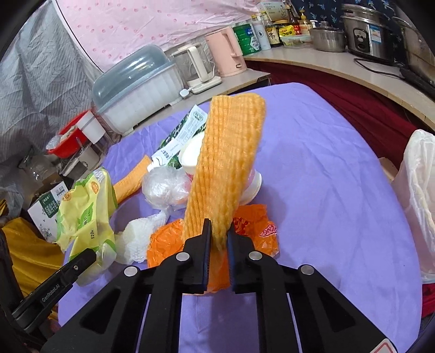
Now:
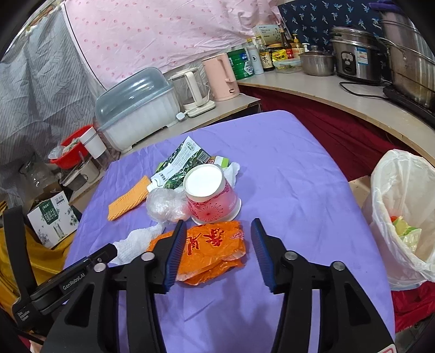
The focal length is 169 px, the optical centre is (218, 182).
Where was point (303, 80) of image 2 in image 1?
[313, 55]
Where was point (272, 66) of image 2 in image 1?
[280, 41]
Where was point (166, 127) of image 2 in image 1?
[169, 105]
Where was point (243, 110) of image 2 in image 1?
[252, 85]
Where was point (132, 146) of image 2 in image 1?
[134, 127]
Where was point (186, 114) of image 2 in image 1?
[190, 91]
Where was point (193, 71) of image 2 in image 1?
[196, 46]
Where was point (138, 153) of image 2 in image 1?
[139, 133]
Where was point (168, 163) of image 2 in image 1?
[172, 137]
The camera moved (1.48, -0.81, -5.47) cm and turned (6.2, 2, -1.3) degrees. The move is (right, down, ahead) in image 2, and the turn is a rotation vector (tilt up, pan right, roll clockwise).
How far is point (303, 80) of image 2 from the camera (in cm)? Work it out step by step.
In image 1: (313, 55)
Lens distortion: too large to triangulate
Depth by eye: about 56.6 cm
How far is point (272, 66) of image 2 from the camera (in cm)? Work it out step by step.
In image 1: (280, 41)
Lens distortion: too large to triangulate
Depth by eye: about 81.8 cm
